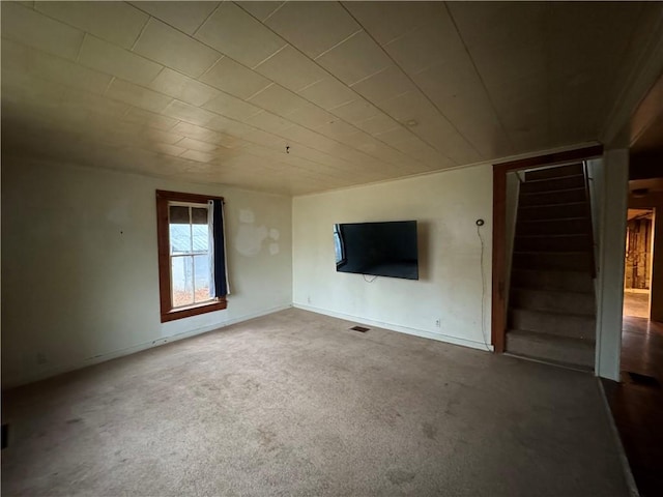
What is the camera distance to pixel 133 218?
11.9 feet

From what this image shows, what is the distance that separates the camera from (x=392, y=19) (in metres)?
1.17

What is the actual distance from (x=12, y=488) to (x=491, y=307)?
433cm

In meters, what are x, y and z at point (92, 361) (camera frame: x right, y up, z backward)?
(-2.88, -1.37, -3.29)

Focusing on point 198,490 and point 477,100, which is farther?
point 477,100

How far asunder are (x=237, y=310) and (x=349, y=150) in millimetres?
3439

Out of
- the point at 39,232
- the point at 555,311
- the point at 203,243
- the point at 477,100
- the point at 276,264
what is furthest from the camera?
the point at 276,264

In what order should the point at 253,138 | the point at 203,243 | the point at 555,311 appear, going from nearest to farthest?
the point at 253,138 < the point at 555,311 < the point at 203,243

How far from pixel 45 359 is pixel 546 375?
5362 mm

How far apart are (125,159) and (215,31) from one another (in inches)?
100

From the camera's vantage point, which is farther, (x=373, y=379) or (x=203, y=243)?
(x=203, y=243)

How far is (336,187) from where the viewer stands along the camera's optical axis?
16.0 feet

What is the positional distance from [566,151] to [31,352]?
607 centimetres

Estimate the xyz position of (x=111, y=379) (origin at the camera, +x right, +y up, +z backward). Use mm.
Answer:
(-2348, -1398, -2906)

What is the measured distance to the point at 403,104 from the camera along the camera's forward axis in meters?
1.90

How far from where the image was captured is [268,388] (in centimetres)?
268

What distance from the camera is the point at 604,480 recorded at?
1596mm

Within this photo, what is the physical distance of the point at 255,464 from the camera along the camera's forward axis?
1.77m

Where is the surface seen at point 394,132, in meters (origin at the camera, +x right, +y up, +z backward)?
(0.55, 1.02, -2.39)

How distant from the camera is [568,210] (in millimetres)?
4555

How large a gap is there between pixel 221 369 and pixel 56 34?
3.00 m

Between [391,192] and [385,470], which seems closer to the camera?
[385,470]

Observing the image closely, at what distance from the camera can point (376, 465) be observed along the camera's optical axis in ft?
5.72
